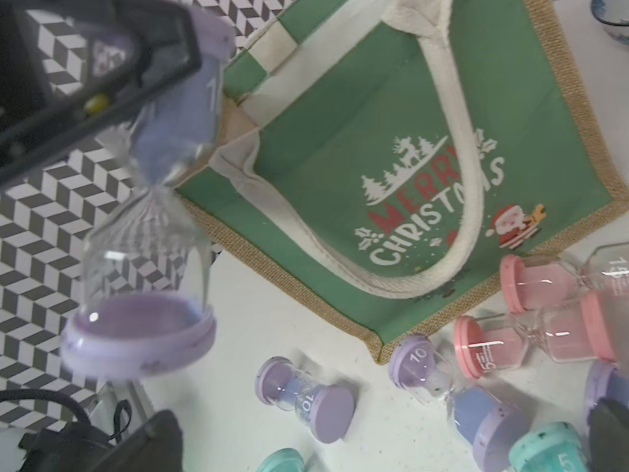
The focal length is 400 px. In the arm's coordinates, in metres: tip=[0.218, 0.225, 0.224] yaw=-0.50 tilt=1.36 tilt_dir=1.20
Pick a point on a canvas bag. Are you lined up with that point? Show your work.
Canvas bag: pixel (427, 122)
Going straight down, the gripper lands: below the image
Offset right in the image ≈ 0.021 m
Offset up in the image ≈ 0.173 m
Image right, in the arm's axes = (cos(yaw), sin(yaw)) = (cos(-0.50), sin(-0.50)) = (0.878, -0.479)
Image up, in the arm's axes = (-sin(yaw), cos(yaw)) = (0.479, 0.878)
Move = offset right × image right + offset up × image up = 0.021 × (0.878, -0.479) + 0.173 × (0.479, 0.878) = (0.101, 0.142) m
New position = tip + move = (0.218, 0.225) + (0.101, 0.142) = (0.319, 0.367) m
Distance to move = √(0.101² + 0.142²) = 0.174 m
Lined up (within 0.02 m)? 0.174 ≥ 0.02, so no
